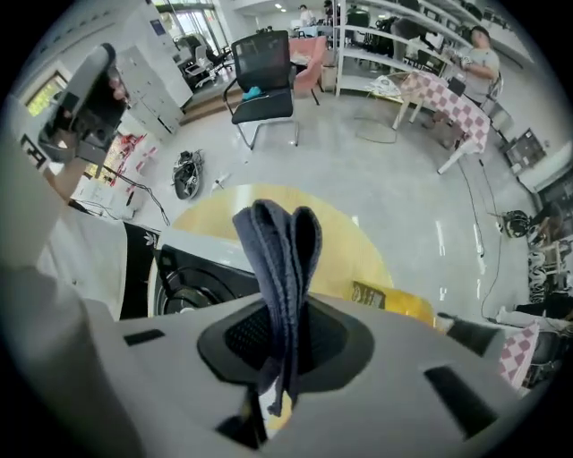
Tell me how far into the scene the table at (x=346, y=236) sits, measured from the camera. Tell me briefly.
Answer:
It's roughly 0.23 m from the lens.
I need to know which of the spot at (x=406, y=209) and the stove at (x=192, y=280) is farther from the camera. Tell me briefly.
Answer:
Probably the spot at (x=406, y=209).
Distance between the spot at (x=406, y=209) and the spot at (x=369, y=232) please
Tell me briefly.
Answer:
The distance is about 0.43 m.
Find which of the spot at (x=369, y=232) and the spot at (x=320, y=142) lies farther from the camera. Tell me briefly.
Answer:
It's the spot at (x=320, y=142).
What distance separates the table at (x=346, y=236) from the stove at (x=192, y=280)? Tell me briefly.
Answer:
Estimated: 0.25 m.
which is nearer, the spot at (x=381, y=306) or the spot at (x=286, y=124)
Tell me briefly.
Answer:
The spot at (x=381, y=306), it seems.
What depth would a depth sensor at the camera report for the spot at (x=306, y=165)? Tell me briefly.
Answer:
The depth is 1.15 m.
Tell me the distance from the viewpoint to the spot at (x=231, y=262). Tell me briefly.
Answer:
0.16 m or so.
